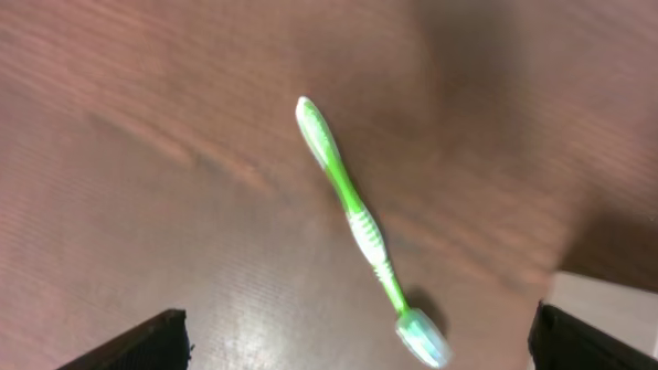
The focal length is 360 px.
how far till the fingertips are even with the green toothbrush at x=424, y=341 8.5cm
the move, not forward, that aims the claw at the green toothbrush? right 4.4cm; down 10.0cm
